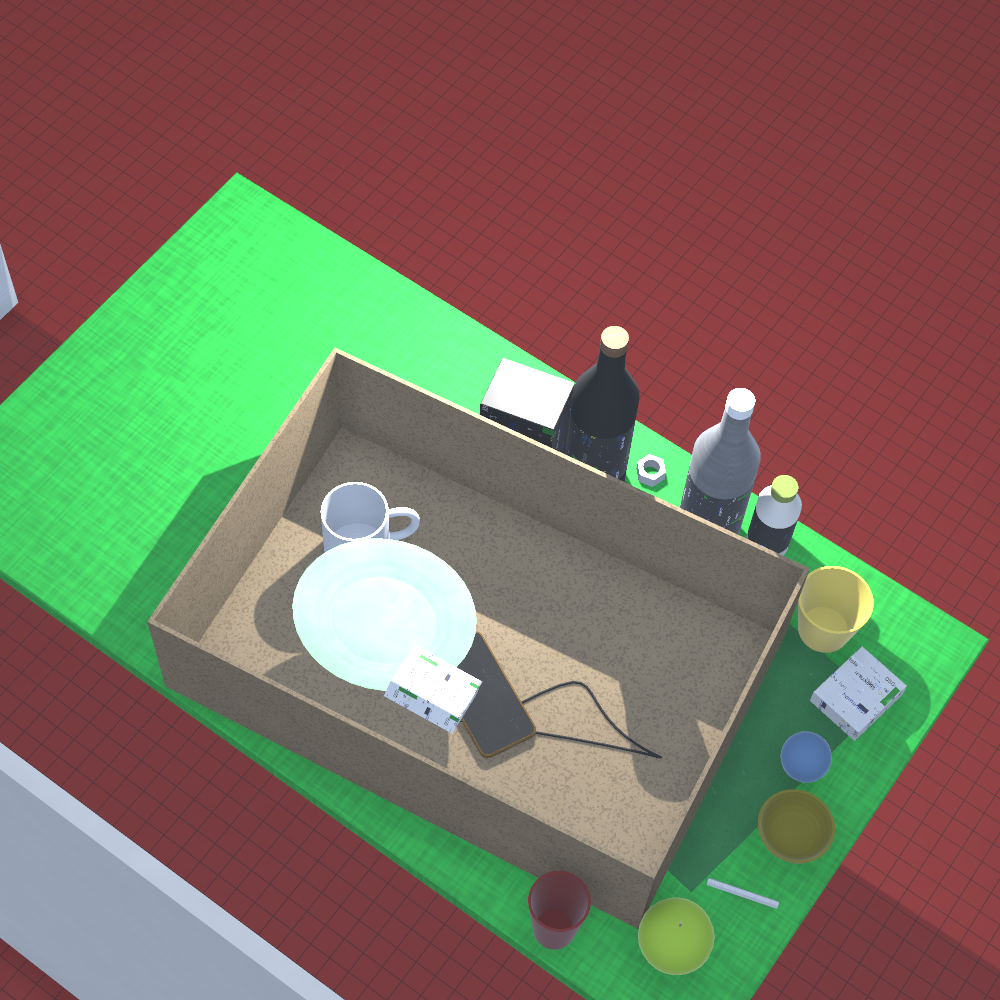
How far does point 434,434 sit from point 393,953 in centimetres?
89.8

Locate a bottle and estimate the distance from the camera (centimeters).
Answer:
(604,409), 222.8 centimeters

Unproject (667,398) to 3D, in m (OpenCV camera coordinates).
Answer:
(0.281, -0.170, 3.330)

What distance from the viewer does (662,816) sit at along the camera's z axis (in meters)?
2.21

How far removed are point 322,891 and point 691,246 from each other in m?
1.32

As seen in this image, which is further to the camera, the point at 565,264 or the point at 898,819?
the point at 565,264

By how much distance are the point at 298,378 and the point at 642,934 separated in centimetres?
82.5

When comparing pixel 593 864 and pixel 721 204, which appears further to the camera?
pixel 721 204

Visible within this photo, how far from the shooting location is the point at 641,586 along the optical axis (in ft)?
7.69

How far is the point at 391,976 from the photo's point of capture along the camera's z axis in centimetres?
283.6

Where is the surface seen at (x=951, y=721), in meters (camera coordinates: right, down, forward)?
(0.697, 0.342, 3.060)

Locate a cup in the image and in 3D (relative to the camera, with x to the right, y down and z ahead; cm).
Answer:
(558, 908), at (6.3, 44.2, 214.5)

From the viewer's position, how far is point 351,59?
366.8 cm

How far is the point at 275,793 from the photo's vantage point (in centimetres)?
296.5

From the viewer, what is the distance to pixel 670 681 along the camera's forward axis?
228.6 centimetres

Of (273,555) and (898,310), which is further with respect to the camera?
(898,310)

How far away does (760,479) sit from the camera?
3.26m

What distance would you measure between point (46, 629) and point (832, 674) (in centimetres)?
135.6

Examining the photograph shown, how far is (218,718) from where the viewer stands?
2249mm
